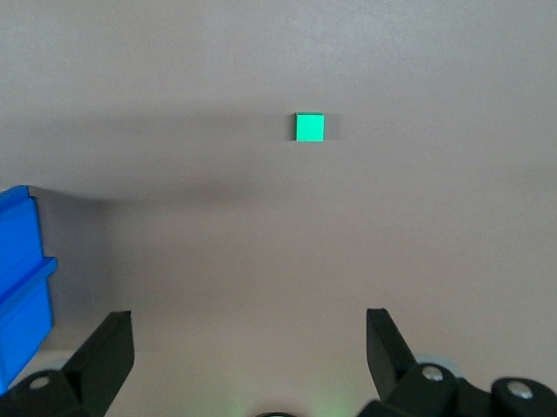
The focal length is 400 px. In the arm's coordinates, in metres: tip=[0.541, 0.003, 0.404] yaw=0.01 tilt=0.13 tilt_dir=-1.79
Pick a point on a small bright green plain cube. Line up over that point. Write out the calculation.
Small bright green plain cube: at (309, 129)
Going straight down, the gripper lands at: (274, 143)
Offset right in the image ≈ 0.046 m
Offset up in the image ≈ 0.024 m
Image right, in the arm's axes = (cos(yaw), sin(yaw)) = (cos(0.01), sin(0.01)) = (1.000, 0.010)
Image up, in the arm's axes = (-sin(yaw), cos(yaw)) = (-0.010, 1.000)
Move = offset right × image right + offset up × image up = 0.046 × (1.000, 0.010) + 0.024 × (-0.010, 1.000) = (0.046, 0.024) m
Target = tip + move = (0.541, 0.003) + (0.046, 0.024) = (0.587, 0.027) m
Distance to move = √(0.046² + 0.024²) = 0.052 m
Lined up before moving (within 0.02 m)? 0.052 ≥ 0.02, so no
